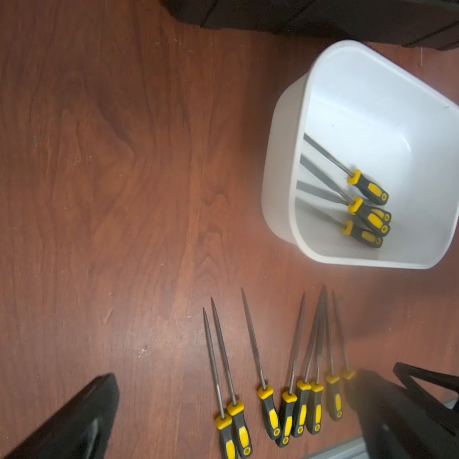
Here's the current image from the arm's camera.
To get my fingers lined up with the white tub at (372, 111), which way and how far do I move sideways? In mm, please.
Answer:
152 millimeters right
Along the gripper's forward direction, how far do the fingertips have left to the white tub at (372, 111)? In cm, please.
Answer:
about 25.5 centimeters
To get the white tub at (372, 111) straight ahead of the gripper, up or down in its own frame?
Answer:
up
